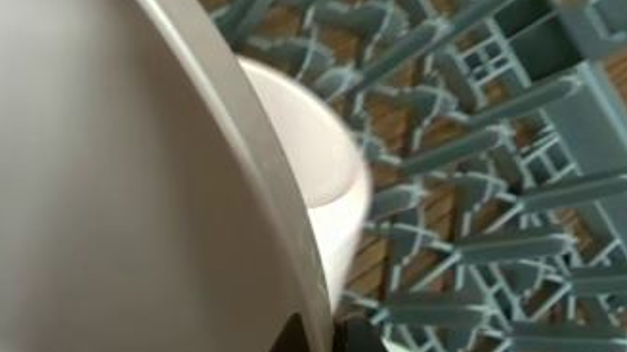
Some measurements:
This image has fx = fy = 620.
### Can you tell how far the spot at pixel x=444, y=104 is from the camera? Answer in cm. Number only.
34.7

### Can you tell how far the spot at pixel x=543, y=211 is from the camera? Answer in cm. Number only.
36.0

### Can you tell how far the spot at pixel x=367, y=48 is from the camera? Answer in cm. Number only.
33.9

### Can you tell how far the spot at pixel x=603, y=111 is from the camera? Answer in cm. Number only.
33.4

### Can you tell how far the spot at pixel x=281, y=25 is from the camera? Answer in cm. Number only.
32.5

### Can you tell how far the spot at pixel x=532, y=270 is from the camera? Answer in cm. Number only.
33.5

